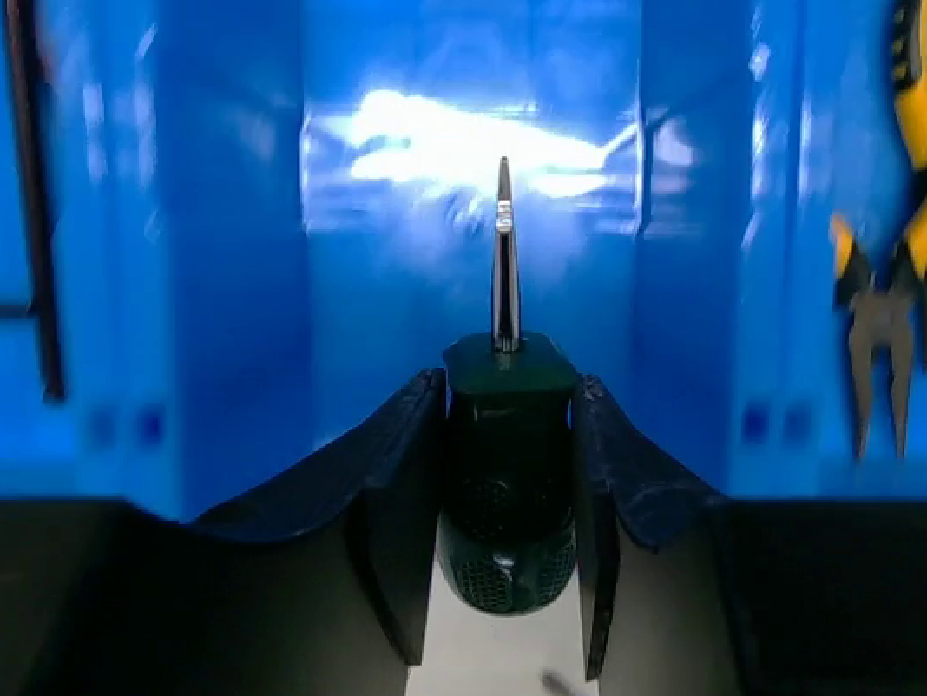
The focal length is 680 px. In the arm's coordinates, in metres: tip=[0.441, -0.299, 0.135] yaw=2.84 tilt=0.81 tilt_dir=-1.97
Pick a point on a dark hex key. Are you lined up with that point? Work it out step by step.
Dark hex key: pixel (35, 184)
Spot straight below the gripper: (509, 388)
Offset right in the picture ≈ -0.161 m
Offset up in the picture ≈ 0.054 m
Picture right, in the arm's axes = (cos(yaw), sin(yaw)) = (cos(2.84), sin(2.84)) = (-0.955, 0.297)
Picture up, in the arm's axes = (-sin(yaw), cos(yaw)) = (-0.297, -0.955)
Move = offset right * picture right + offset up * picture up = -0.161 * (-0.955, 0.297) + 0.054 * (-0.297, -0.955) = (0.138, -0.099) m
New position = tip + move = (0.441, -0.299) + (0.138, -0.099) = (0.579, -0.398) m
Length of the move = sqrt(0.138^2 + (-0.099)^2) = 0.170 m
Lined up (within 0.02 m)? 0.170 >= 0.02, so no
